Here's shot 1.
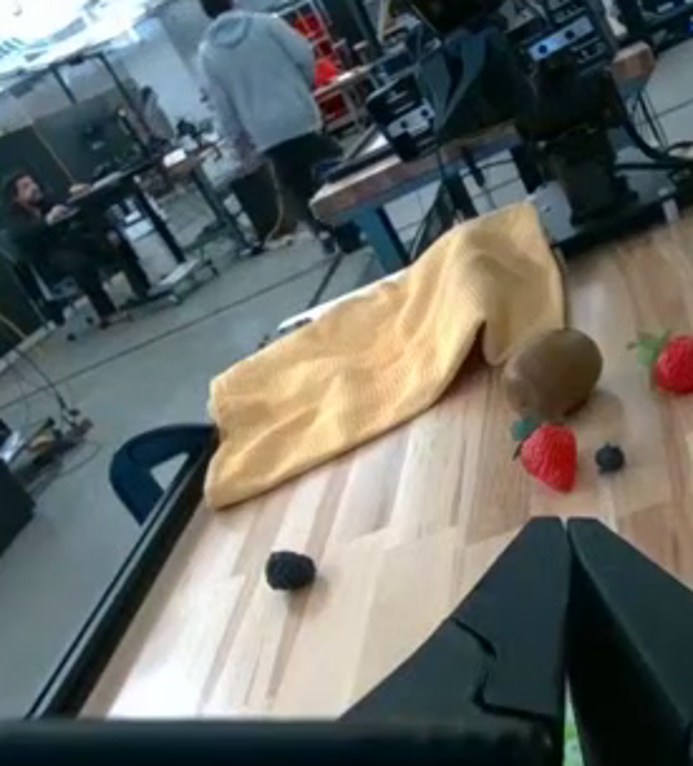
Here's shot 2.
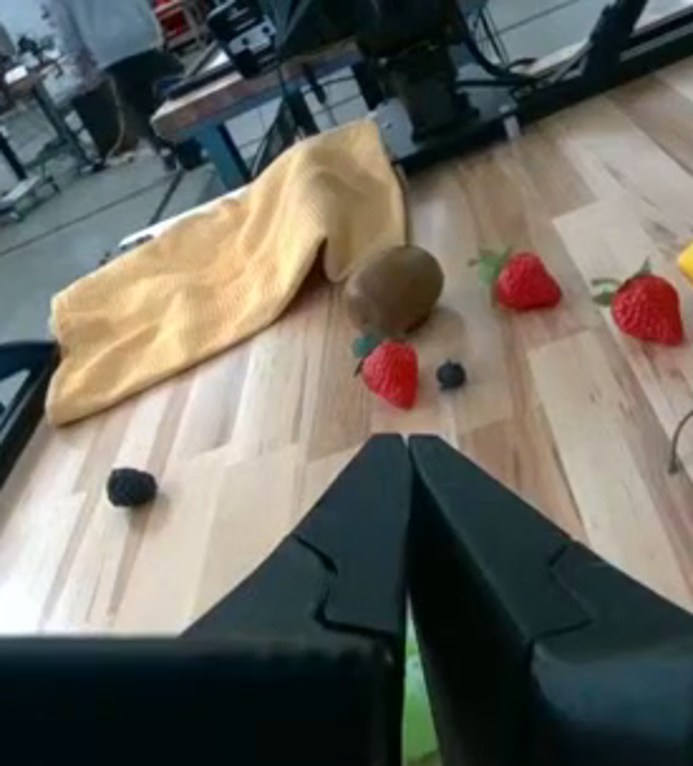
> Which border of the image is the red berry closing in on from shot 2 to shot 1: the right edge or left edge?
Right edge
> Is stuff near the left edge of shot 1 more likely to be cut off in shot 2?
Yes
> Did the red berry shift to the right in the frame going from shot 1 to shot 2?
No
